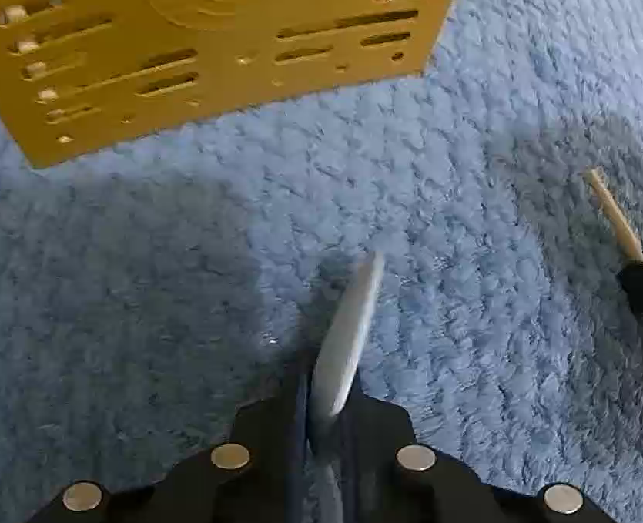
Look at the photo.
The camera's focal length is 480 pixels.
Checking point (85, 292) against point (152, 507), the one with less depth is point (152, 507).
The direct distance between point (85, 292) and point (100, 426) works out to 39 millimeters.
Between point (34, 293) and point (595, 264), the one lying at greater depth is point (595, 264).
